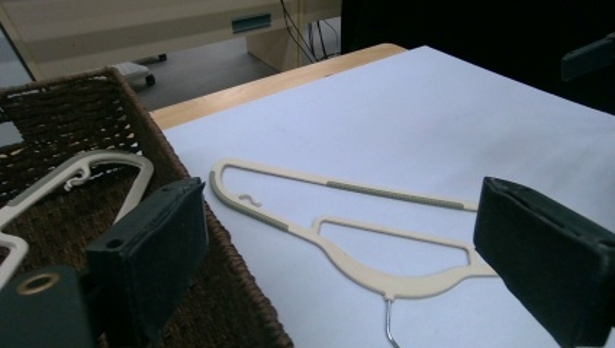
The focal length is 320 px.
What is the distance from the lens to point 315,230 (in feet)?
1.02

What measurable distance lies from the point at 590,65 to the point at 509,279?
1.083ft

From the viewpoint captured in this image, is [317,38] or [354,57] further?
[317,38]

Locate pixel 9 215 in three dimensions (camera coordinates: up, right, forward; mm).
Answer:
(-32, -231, 241)

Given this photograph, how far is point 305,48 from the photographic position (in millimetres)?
1820

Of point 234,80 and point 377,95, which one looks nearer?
point 377,95

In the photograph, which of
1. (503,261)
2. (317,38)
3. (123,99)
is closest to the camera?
(503,261)

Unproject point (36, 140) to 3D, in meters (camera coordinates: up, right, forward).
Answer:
(0.032, -0.255, 0.293)

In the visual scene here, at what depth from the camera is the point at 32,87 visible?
0.27 meters

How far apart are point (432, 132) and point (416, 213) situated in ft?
0.53

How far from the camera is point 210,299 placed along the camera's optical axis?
246 mm

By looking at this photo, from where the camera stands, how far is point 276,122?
0.45m

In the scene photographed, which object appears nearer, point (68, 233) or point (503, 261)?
point (503, 261)

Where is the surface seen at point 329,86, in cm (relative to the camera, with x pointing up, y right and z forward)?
(14.9, 3.7, 53.6)

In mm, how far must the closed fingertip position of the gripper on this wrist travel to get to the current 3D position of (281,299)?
175

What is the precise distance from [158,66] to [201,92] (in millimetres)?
463

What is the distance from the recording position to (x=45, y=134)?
295mm

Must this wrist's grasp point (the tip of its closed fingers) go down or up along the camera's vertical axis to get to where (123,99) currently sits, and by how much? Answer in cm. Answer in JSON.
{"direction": "up", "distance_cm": 7.6}

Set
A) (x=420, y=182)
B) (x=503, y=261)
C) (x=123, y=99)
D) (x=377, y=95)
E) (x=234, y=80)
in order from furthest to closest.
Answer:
(x=234, y=80)
(x=377, y=95)
(x=420, y=182)
(x=123, y=99)
(x=503, y=261)

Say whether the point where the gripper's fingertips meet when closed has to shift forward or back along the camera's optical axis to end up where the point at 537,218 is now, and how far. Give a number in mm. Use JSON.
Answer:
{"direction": "back", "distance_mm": 42}

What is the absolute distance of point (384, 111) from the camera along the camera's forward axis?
478mm

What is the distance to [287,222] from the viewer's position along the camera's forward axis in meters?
0.31

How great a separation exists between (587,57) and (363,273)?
29.0 cm

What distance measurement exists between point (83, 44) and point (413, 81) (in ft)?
4.09

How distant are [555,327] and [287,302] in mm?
212

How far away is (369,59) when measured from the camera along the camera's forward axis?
669 millimetres

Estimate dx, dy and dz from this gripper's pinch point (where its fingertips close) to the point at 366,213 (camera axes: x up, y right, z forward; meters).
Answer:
(-0.034, 0.051, 0.215)
